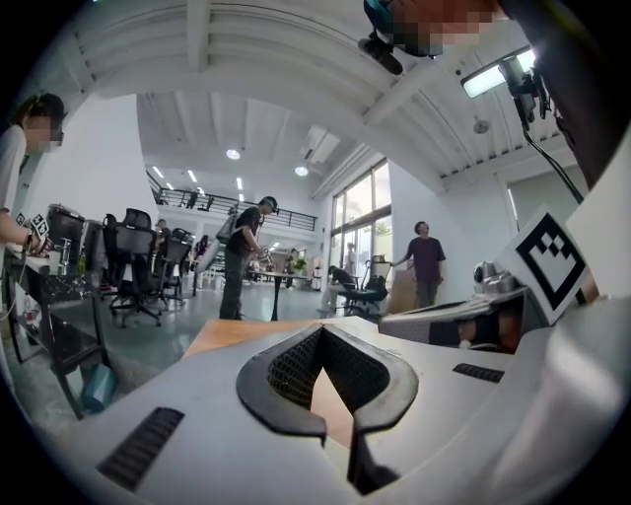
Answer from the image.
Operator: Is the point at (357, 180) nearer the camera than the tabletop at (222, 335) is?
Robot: No.
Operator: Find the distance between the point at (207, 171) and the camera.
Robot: 535 centimetres.
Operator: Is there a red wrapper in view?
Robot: No.
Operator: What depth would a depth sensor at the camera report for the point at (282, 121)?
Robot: 411 centimetres.
